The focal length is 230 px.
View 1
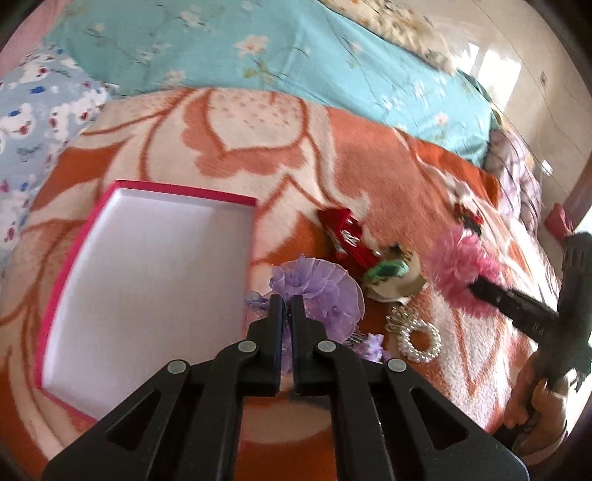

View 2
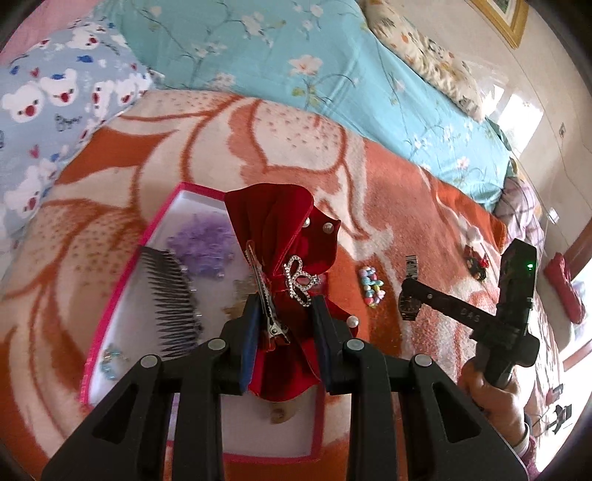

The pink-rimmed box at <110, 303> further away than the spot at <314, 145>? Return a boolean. False
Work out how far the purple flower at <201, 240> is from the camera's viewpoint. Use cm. 22.9 centimeters
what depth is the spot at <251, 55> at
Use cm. 34.5 centimeters
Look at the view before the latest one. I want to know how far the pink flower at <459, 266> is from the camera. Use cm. 16.1 centimeters
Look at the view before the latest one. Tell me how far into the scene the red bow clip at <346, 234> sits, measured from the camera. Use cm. 30.8 centimeters
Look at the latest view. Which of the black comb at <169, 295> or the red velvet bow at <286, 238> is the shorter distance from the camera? The red velvet bow
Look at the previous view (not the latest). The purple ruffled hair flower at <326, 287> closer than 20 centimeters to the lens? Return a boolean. True
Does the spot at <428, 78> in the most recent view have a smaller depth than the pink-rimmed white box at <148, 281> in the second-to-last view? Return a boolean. False
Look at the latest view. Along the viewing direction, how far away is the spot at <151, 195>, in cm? 27.3 centimeters
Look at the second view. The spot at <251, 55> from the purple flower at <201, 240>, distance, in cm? 39.5 centimeters
